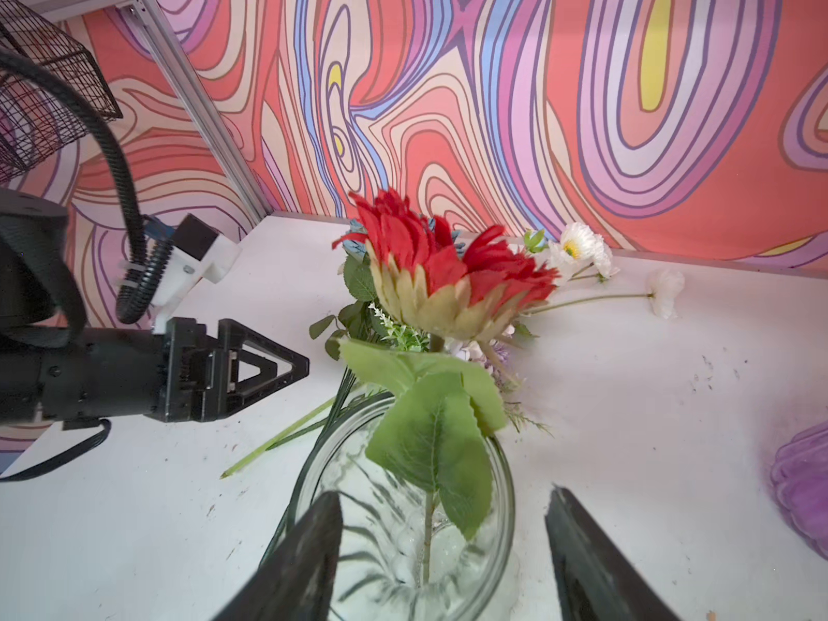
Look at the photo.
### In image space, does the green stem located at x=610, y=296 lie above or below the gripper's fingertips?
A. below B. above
B

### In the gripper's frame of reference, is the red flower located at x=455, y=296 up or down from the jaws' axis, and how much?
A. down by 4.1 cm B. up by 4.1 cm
B

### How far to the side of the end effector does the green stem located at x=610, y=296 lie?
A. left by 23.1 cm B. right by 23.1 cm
B

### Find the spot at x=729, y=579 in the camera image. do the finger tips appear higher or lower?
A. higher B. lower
A

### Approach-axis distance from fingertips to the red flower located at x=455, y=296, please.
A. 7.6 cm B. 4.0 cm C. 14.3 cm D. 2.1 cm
B

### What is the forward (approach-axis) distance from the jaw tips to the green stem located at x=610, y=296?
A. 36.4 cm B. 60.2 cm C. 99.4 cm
A

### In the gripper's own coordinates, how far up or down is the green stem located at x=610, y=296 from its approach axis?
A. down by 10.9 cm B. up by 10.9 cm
A

